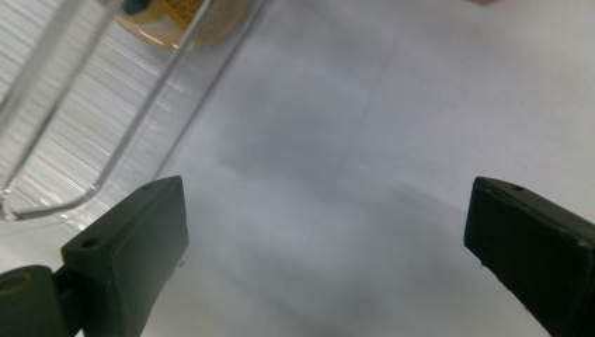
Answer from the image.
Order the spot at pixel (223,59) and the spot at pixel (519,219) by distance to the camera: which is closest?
The spot at pixel (519,219).
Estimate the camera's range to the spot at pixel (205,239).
136 mm.
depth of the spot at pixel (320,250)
132 mm.
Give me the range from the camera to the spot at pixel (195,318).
137 mm.
